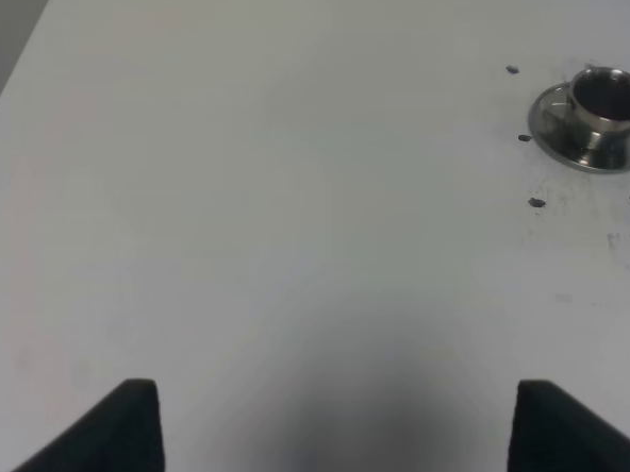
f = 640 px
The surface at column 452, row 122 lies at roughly 50.5 centimetres from the camera.
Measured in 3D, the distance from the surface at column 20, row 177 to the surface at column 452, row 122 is 32.4 centimetres.
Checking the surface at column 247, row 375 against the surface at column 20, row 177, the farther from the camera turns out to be the surface at column 20, row 177.
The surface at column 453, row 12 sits 58.2 centimetres from the camera.
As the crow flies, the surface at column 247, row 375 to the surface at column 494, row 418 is 14.6 centimetres.
